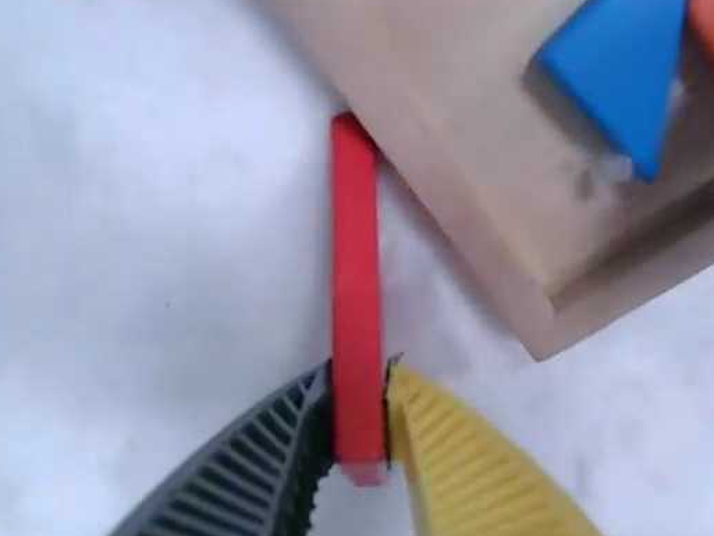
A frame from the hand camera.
Estimate the camera's range to the spot at [219, 39]. (Unit: mm) Reply in plain English. The spot at [219, 39] appears at a camera distance of 122 millimetres.
Depth to the spot at [556, 85], please. (Unit: mm) Reply in plain English. The spot at [556, 85] has a depth from the camera of 123 millimetres.
Which of the spot at [571, 84] and the spot at [398, 322] is the camera farther from? Reply in plain English. For the spot at [571, 84] versus the spot at [398, 322], the deeper object is the spot at [398, 322].
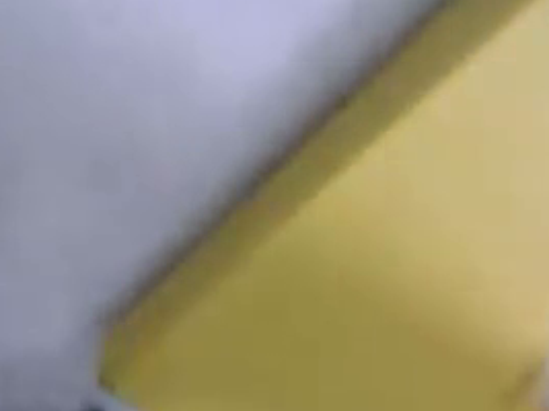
Estimate the camera's range to the spot at [229, 270]. (Unit: mm) Reply in plain English. The spot at [229, 270] appears at a camera distance of 99 millimetres.
Depth to the spot at [50, 185], please. (Unit: mm) Reply in plain English. The spot at [50, 185] has a depth from the camera of 93 millimetres.
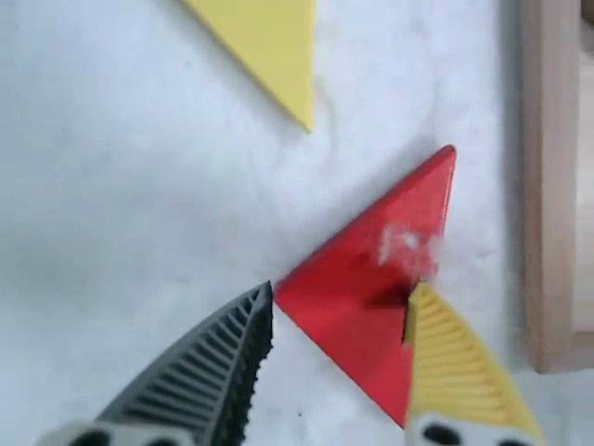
Estimate the camera's range to the spot at [564, 188]. (Unit: mm) Reply in plain English. The spot at [564, 188] appears at a camera distance of 122 millimetres.
Depth to the spot at [324, 370], please. (Unit: mm) Reply in plain English. The spot at [324, 370] has a depth from the camera of 148 millimetres.
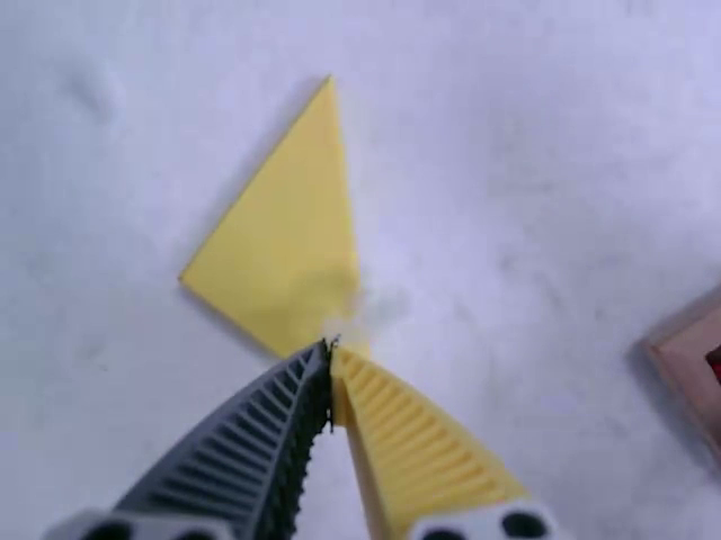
Estimate the camera's range to the spot at [46, 63]. (Unit: mm) Reply in plain English. The spot at [46, 63] appears at a camera distance of 141 millimetres.
Depth to the spot at [622, 63], please. (Unit: mm) Reply in plain English. The spot at [622, 63] has a depth from the camera of 141 millimetres.
